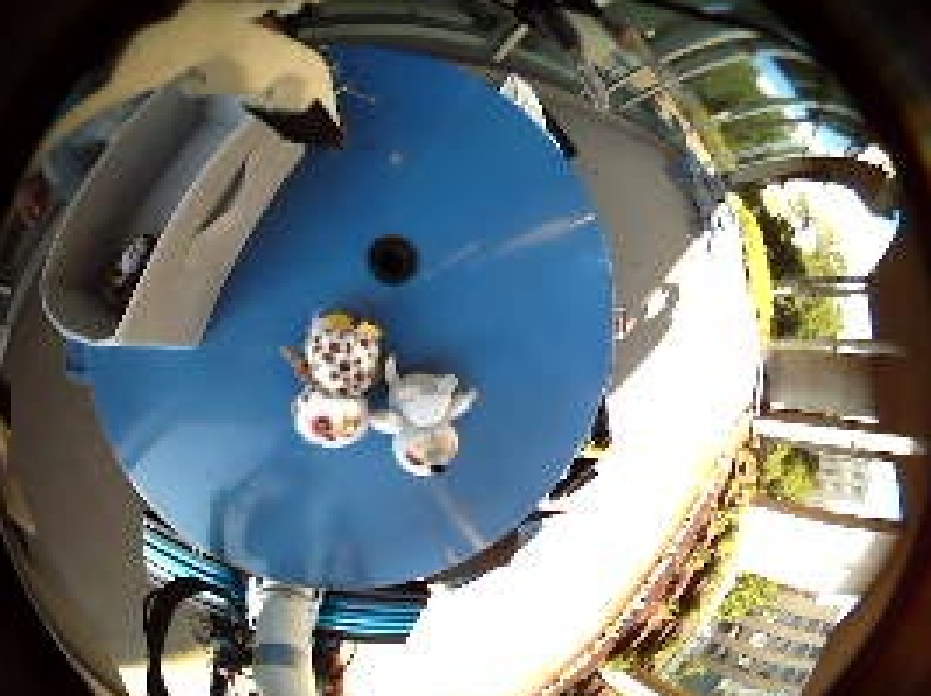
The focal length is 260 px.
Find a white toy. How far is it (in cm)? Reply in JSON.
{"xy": [425, 400], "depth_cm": 31.7}
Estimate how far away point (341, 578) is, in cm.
33.6
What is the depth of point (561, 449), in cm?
52.5
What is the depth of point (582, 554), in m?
1.978
